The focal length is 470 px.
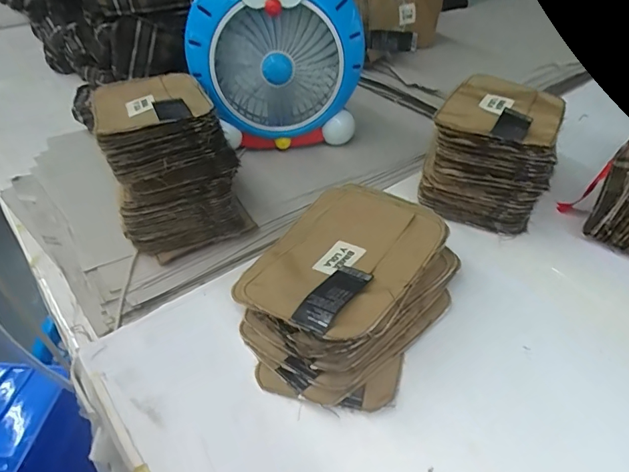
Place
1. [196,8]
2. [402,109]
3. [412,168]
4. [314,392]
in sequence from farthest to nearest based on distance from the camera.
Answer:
[402,109], [412,168], [196,8], [314,392]

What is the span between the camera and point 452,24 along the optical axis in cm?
114.7

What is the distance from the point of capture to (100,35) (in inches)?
33.16

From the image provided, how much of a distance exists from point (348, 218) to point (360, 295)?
11.0 centimetres

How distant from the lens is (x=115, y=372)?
1.412 ft

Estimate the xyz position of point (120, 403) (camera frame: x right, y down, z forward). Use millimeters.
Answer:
(-169, 146, 405)

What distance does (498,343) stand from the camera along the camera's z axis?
44.9 centimetres

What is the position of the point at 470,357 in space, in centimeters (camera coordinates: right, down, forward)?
(14.7, 11.4, 43.8)

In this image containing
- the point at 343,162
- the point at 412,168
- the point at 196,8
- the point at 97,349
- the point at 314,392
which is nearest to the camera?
the point at 314,392

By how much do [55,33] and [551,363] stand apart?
0.99 metres

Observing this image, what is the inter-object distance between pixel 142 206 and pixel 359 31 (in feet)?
1.28

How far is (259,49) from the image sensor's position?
67.9 centimetres

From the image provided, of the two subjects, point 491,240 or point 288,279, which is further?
point 491,240

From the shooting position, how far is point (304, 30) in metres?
0.64

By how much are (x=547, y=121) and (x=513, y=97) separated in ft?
0.21

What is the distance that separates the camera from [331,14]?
645 millimetres

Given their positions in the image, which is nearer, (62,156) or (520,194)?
(520,194)

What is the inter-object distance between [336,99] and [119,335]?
1.451 ft

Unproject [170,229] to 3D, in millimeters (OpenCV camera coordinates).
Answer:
(-167, -7, 542)

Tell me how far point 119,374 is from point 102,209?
15.49 inches

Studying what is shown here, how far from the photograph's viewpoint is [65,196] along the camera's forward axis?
731 mm

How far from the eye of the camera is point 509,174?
1.675 ft

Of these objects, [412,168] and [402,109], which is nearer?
[412,168]
